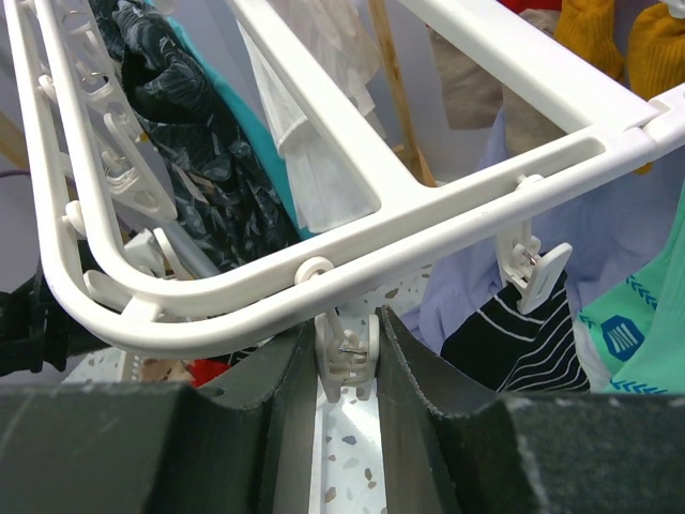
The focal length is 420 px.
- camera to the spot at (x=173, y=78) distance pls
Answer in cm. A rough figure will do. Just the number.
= 35
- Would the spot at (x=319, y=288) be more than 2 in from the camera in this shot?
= yes
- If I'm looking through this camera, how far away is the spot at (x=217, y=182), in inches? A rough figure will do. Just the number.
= 18
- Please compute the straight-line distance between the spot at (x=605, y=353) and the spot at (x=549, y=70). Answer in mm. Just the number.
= 421
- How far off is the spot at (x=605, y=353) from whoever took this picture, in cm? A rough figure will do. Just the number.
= 47
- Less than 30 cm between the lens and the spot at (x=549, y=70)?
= yes
